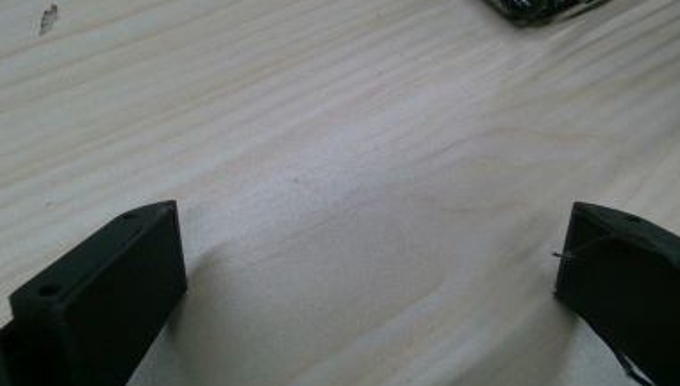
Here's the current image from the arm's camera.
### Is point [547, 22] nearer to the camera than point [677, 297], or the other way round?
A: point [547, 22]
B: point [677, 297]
B

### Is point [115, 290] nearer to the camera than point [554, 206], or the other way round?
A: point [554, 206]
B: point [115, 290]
B

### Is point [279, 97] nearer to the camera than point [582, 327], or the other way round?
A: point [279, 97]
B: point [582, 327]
B

